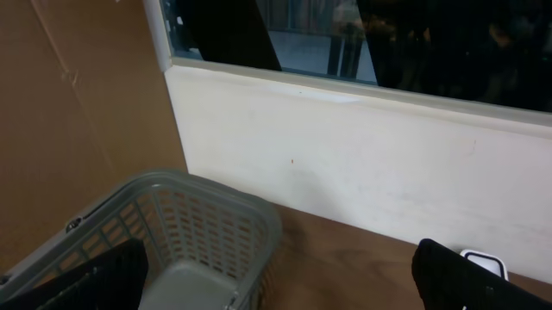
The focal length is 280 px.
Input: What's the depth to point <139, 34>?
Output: 61.0 cm
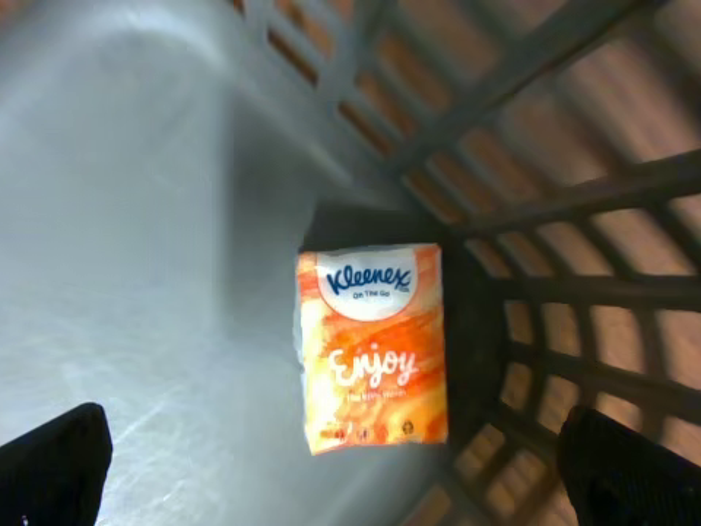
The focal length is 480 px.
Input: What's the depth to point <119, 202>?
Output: 18.0 cm
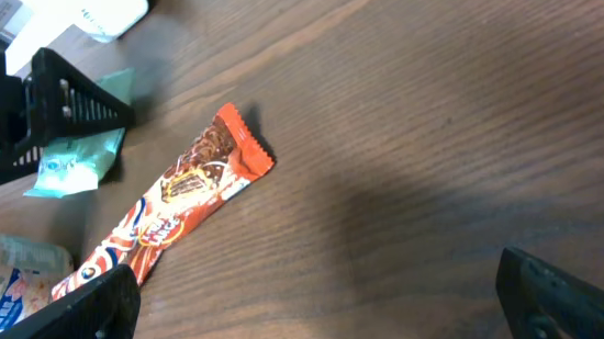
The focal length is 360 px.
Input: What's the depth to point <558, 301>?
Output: 7.2 cm
